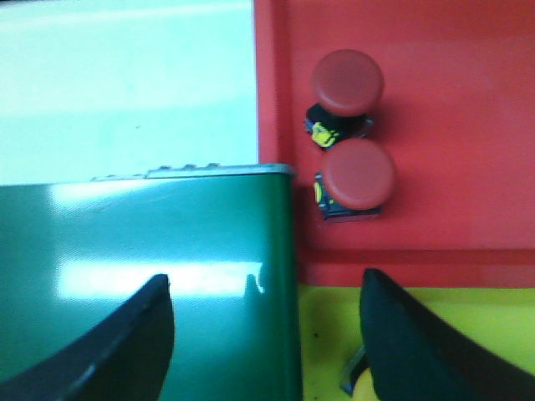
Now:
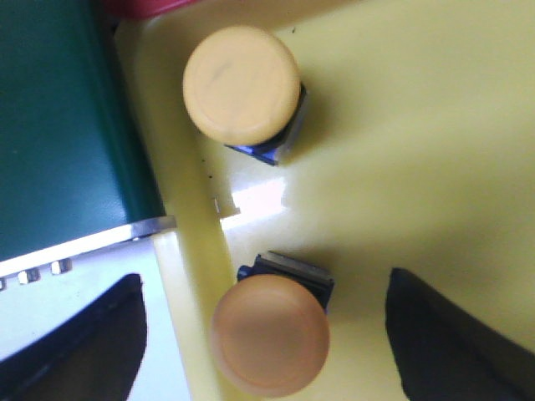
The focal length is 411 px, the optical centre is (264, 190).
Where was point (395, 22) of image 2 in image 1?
[487, 322]
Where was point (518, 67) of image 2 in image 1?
out of view
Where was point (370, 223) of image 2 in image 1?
out of view
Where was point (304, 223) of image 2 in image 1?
out of view
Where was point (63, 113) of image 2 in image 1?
[256, 378]
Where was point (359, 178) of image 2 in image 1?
out of view
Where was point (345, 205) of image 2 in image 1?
out of view
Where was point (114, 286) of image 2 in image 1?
on the gripper
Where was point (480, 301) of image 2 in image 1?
out of view
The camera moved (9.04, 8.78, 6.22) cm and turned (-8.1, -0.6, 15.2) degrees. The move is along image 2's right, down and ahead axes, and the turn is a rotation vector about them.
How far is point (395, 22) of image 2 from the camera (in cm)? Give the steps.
Same point in image 1: (487, 322)
Lens distortion: small
Corrected for the turn = (487, 322) rotated by (8.1, 0.6, -15.2) degrees = (506, 200)
Shift in y = 200 − 22 = 178 px
Pixels from centre = 200 − 190 = 10 px
Depth = (focal length × move down − pixels from centre × move ahead) / shift = (411 × 8.78 − 10 × 6.22) / 178 = (3608.58 − 62.2) / 178 = 3546.38 / 178 = 19.9 cm
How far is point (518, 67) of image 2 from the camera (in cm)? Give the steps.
Same point in image 1: out of view, so can't triangulate
Depth ≈ 19.5 cm
